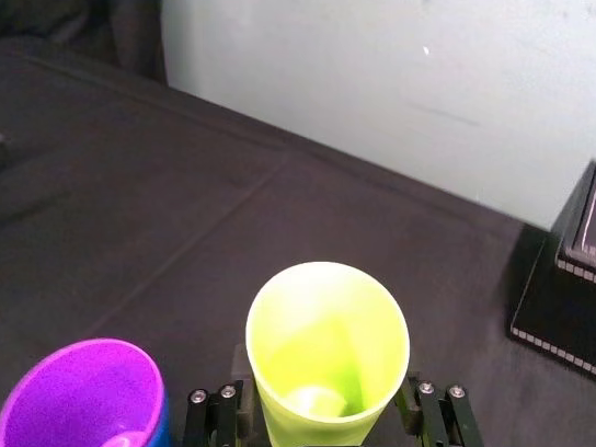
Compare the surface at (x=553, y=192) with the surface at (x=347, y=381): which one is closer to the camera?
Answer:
The surface at (x=347, y=381)
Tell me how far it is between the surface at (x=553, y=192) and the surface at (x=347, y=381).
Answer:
Around 60.6 cm
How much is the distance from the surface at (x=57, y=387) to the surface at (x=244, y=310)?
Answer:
Around 15.1 cm
